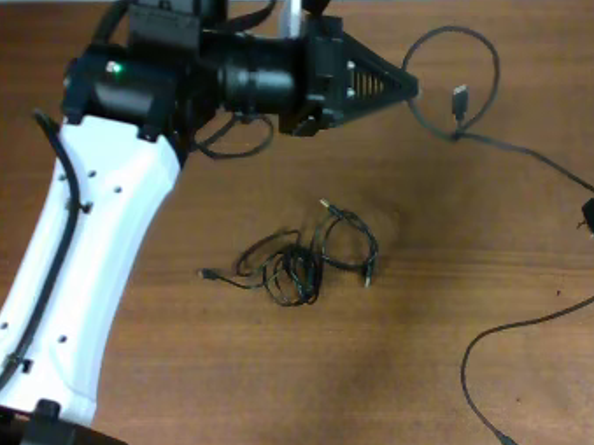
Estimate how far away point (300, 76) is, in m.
0.578
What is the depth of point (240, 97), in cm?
58.0
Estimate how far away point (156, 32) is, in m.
0.536
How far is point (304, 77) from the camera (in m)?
0.565
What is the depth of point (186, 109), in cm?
50.2
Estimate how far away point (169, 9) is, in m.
0.528
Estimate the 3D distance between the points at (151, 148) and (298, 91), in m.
0.142
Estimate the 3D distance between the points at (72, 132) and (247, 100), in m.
0.143
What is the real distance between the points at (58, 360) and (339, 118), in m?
0.273
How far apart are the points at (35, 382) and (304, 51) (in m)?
0.287
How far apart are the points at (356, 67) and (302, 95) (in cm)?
7.9
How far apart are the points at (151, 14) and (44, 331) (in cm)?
22.4
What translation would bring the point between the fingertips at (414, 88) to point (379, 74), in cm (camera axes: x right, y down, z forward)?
-2.8, -1.0, -0.5
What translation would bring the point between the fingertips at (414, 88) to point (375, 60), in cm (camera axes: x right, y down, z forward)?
-3.1, -1.8, -1.8
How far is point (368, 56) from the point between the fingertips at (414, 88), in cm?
4.7
